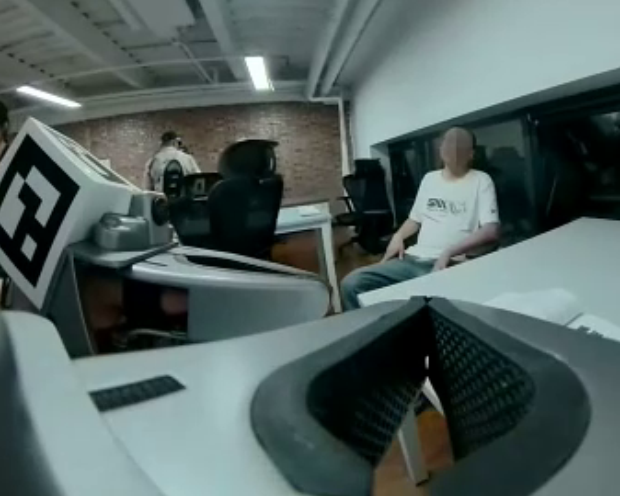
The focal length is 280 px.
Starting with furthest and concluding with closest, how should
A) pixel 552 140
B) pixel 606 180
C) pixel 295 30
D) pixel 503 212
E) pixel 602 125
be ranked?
1. pixel 295 30
2. pixel 503 212
3. pixel 552 140
4. pixel 606 180
5. pixel 602 125

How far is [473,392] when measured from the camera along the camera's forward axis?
7.5 centimetres

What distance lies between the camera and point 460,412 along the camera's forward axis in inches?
3.30

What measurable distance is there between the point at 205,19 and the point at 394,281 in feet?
10.808

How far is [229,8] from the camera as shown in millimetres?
2396

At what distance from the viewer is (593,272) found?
432 mm

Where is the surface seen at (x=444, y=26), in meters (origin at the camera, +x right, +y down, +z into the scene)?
(0.844, -1.571, 1.399)

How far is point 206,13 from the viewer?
2144mm

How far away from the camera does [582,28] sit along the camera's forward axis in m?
0.486

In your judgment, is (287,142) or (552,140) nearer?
(552,140)

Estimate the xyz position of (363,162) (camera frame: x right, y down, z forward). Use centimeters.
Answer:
(43.9, -73.8, 235.9)

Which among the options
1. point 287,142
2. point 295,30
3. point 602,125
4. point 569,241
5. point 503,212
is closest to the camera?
point 569,241

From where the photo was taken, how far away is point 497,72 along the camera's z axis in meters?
1.045

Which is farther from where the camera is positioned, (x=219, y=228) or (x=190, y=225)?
(x=190, y=225)

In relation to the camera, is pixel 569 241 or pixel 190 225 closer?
pixel 569 241

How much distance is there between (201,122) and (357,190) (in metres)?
3.451

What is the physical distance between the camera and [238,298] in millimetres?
149

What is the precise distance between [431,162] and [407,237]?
1.503m

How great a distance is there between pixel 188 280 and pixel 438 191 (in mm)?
1456

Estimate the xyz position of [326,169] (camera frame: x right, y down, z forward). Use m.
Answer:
(0.239, -1.320, 4.778)

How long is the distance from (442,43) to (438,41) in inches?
2.84

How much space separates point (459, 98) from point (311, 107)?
3.524 meters

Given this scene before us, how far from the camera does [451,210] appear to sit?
1298 millimetres
